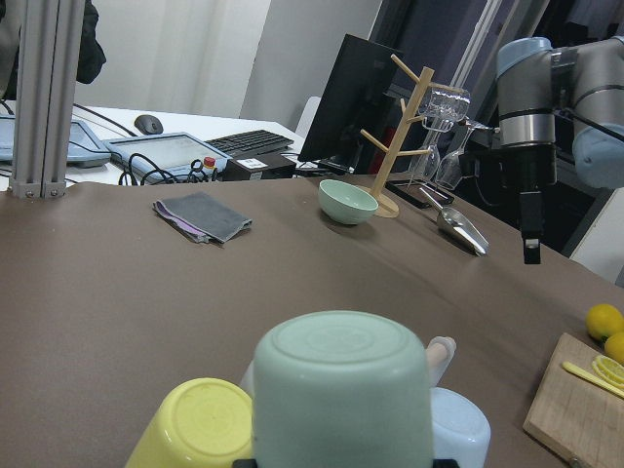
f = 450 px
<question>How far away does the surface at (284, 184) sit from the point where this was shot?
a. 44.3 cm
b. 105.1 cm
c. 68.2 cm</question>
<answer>b.</answer>
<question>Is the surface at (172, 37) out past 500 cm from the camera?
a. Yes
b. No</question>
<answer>b.</answer>
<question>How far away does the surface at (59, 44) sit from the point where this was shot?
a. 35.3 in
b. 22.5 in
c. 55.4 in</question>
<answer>b.</answer>
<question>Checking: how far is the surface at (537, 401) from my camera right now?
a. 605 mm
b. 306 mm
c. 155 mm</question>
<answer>a.</answer>
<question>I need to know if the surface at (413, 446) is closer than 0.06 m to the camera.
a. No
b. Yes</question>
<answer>a.</answer>
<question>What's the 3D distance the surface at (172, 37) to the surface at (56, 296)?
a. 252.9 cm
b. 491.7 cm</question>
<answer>a.</answer>
